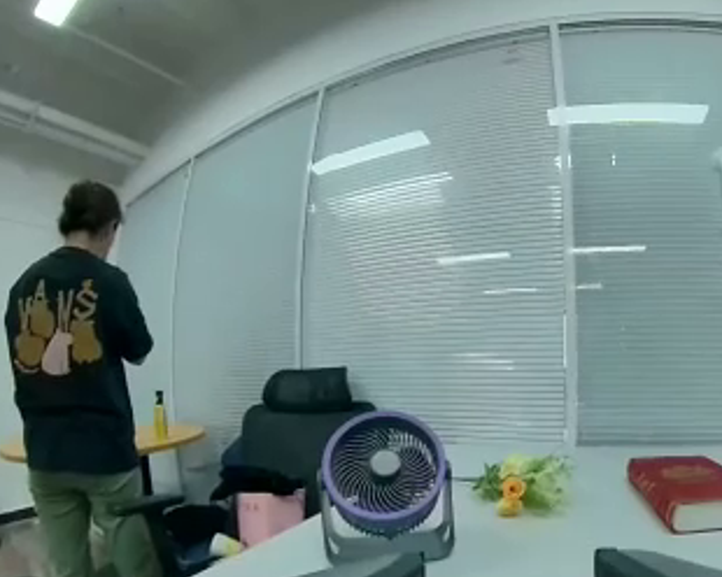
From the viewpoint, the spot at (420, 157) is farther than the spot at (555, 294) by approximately 43.7 centimetres.
